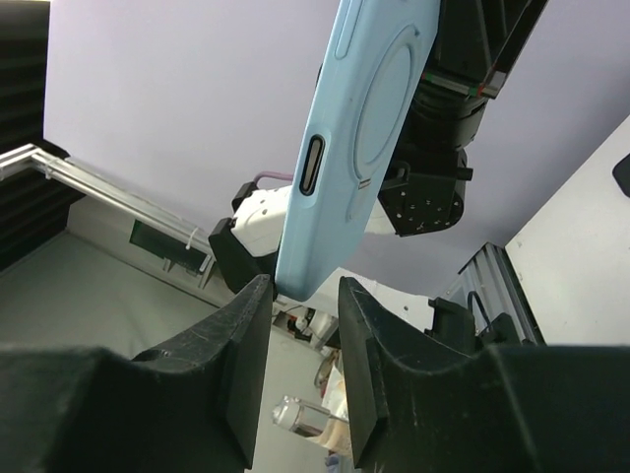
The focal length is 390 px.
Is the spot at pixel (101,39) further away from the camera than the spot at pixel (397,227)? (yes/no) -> yes
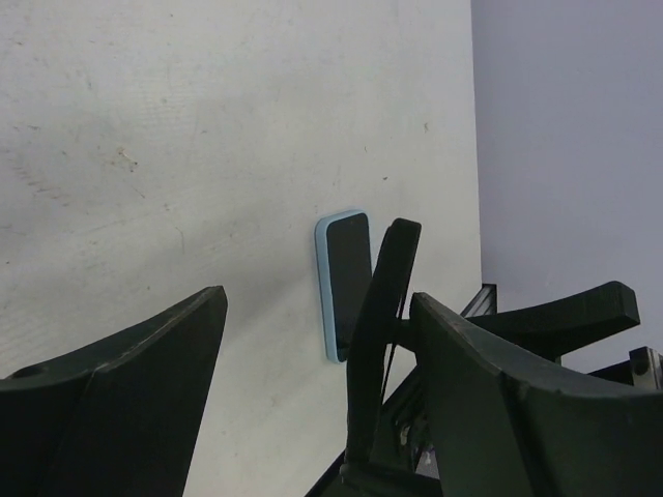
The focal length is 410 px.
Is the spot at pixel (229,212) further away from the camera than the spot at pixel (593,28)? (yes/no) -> no
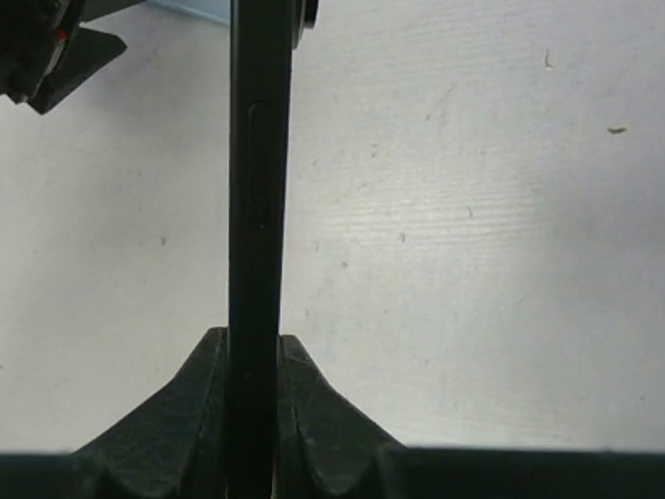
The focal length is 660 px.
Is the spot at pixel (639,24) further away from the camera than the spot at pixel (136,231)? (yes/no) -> no
